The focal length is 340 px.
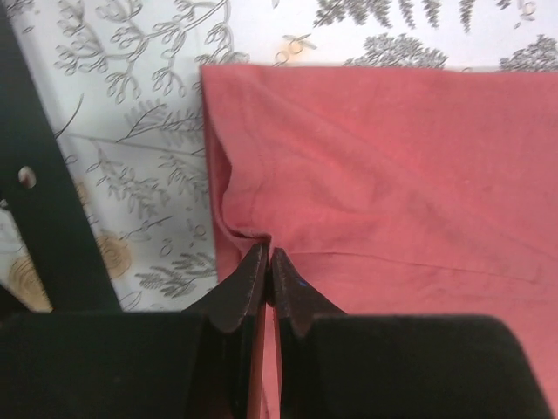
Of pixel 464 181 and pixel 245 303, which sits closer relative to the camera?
pixel 245 303

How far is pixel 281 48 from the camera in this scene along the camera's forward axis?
0.584 ft

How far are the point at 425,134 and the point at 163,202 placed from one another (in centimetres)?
15.1

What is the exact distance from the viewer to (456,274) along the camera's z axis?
0.205m

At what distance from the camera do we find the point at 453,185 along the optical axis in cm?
19.6

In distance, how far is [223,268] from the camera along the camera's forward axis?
7.87 inches

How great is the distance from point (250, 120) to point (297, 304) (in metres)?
0.118

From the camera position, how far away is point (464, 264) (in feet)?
0.671

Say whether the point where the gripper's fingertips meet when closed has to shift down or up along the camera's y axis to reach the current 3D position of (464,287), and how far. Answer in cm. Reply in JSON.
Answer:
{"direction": "down", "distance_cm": 2.8}

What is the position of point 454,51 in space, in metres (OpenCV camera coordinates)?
(0.100, -0.088, 0.185)

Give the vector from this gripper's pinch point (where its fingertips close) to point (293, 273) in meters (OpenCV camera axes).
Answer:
(0.008, 0.001, -0.040)

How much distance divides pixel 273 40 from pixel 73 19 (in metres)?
0.100

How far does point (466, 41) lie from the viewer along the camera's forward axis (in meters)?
0.184

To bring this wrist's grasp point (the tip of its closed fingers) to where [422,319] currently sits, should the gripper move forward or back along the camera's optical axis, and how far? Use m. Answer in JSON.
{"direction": "back", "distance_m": 0.116}

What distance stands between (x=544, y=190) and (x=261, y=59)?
0.180 m

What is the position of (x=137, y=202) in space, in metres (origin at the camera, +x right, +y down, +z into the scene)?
(-0.075, -0.006, 0.191)

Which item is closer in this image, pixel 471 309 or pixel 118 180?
pixel 118 180

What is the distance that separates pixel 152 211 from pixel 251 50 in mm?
103

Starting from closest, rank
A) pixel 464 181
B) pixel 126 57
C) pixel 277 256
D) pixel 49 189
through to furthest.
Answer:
pixel 277 256 → pixel 49 189 → pixel 126 57 → pixel 464 181

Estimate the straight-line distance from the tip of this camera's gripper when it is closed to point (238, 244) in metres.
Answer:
0.042

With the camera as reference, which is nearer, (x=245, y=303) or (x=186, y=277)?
(x=245, y=303)

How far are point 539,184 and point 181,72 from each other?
0.213 m

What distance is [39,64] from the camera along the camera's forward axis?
17.1cm

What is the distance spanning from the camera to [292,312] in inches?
3.09

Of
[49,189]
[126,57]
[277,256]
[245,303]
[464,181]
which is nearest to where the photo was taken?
[245,303]

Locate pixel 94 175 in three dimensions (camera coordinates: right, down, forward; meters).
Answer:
(-0.097, -0.021, 0.186)

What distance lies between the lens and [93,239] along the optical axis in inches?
6.78
